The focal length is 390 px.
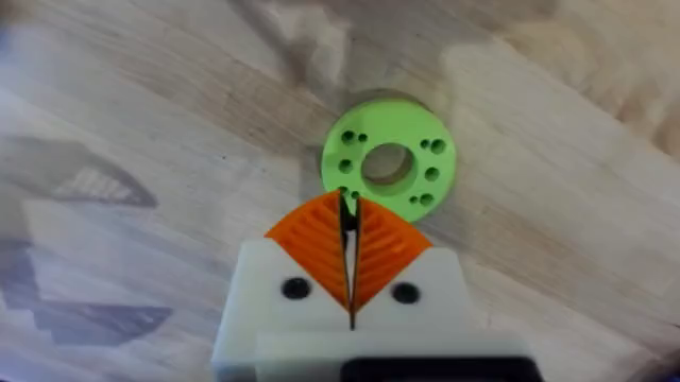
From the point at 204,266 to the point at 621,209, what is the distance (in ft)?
1.052

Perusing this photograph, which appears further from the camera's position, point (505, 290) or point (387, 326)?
point (505, 290)

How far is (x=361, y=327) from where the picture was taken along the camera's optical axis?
0.125 meters

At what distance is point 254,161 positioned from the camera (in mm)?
265

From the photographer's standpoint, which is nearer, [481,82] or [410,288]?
[410,288]

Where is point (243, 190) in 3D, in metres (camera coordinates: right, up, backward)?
(-0.071, -0.003, -0.274)

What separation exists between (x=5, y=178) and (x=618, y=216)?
441 mm

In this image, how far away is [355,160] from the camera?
0.246 metres

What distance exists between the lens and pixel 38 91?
0.239 meters

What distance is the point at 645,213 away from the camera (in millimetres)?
296

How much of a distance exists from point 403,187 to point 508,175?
0.260 ft

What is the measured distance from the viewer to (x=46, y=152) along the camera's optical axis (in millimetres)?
256

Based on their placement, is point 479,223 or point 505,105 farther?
point 479,223

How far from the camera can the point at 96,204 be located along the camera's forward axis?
27.5 centimetres

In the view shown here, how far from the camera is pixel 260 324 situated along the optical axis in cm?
12.7

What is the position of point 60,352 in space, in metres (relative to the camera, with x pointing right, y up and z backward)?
(-0.244, -0.144, -0.332)

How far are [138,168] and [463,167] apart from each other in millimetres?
224

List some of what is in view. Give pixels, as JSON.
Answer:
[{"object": "small dark screw", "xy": [347, 213]}]
